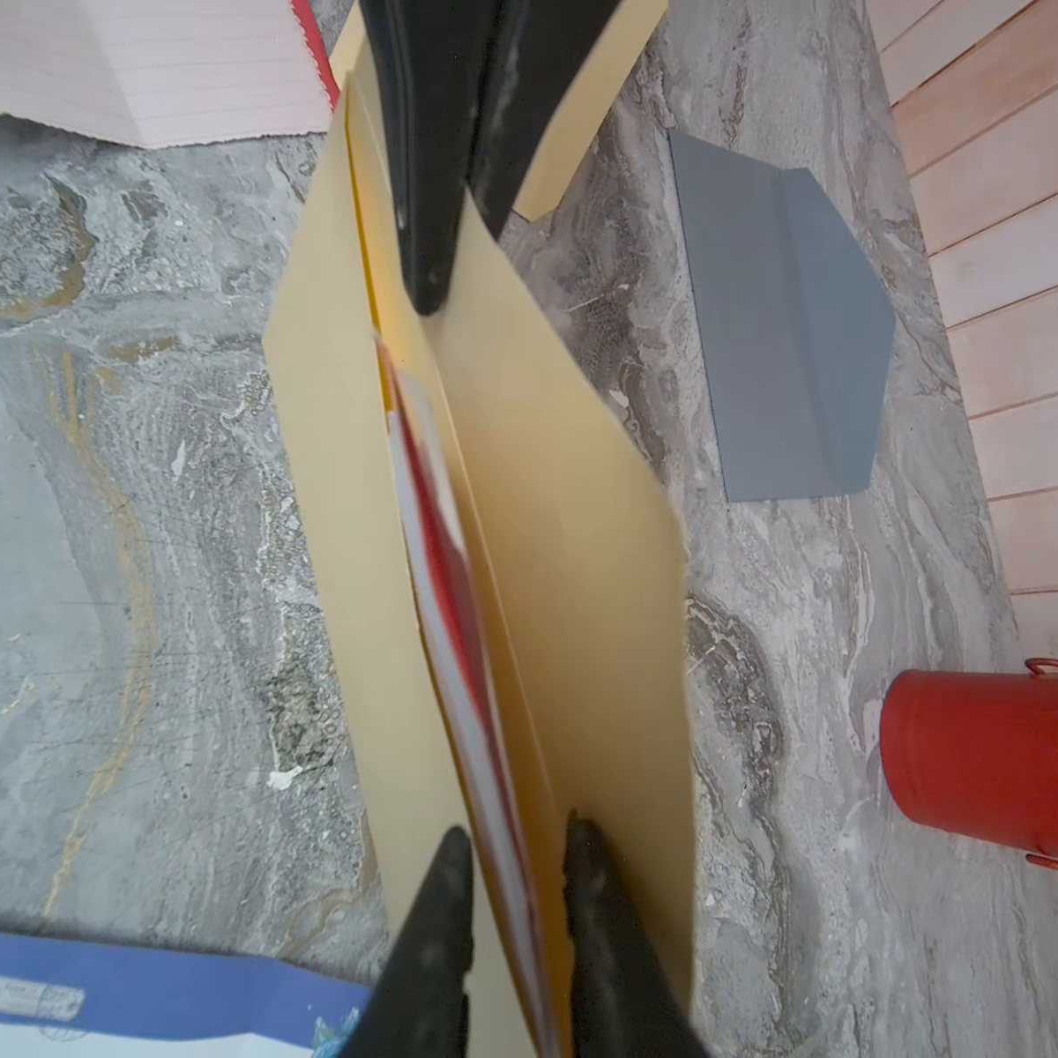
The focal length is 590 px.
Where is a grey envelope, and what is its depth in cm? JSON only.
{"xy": [793, 302], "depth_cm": 40.6}
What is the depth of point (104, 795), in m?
0.188
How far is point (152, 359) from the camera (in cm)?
21.3
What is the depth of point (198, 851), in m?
0.198
